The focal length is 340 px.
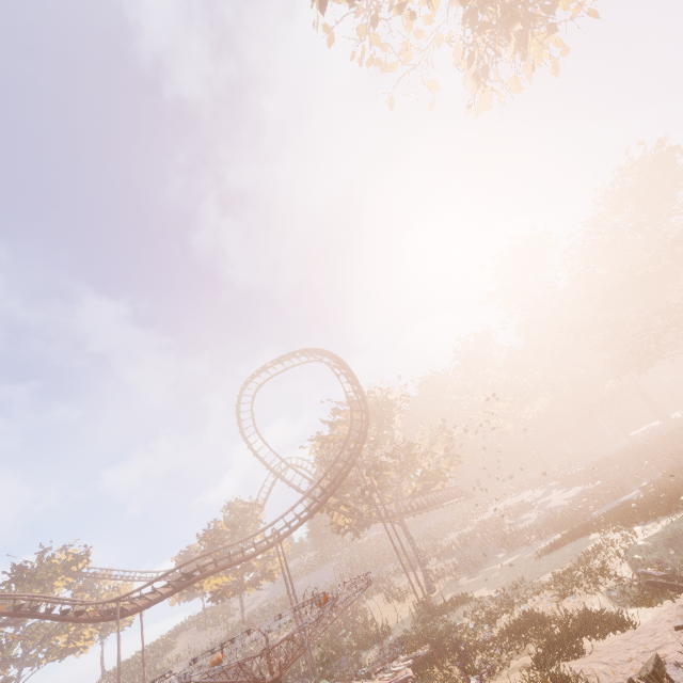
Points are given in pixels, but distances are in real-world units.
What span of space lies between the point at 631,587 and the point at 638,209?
6110 centimetres

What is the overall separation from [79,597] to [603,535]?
74363mm

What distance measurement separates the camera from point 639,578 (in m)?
12.0

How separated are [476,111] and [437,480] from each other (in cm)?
3011

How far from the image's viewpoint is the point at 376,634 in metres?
24.6

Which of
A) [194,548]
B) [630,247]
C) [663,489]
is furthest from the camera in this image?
[194,548]

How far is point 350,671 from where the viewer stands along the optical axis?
20906mm

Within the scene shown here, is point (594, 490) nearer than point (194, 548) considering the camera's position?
Yes

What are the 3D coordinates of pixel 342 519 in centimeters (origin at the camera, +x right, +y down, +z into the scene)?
(6, 1832, 3522)

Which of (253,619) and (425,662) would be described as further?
(253,619)

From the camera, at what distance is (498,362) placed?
64.2 m

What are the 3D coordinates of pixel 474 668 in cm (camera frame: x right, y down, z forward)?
(421, 1036, 1082)

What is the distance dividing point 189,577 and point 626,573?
78.4ft

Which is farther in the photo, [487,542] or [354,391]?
[487,542]

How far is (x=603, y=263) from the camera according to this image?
183 ft

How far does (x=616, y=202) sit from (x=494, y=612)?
5938cm

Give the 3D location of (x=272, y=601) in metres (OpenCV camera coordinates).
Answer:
(-11.23, 42.40, 55.72)

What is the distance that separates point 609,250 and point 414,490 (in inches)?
1860

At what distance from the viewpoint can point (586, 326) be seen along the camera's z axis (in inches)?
2109

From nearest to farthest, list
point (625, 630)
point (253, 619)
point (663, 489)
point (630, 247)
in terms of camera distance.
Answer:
point (625, 630), point (663, 489), point (253, 619), point (630, 247)

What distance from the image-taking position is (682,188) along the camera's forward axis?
50.6 m

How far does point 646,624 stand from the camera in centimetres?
962

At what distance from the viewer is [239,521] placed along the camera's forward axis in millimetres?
41812
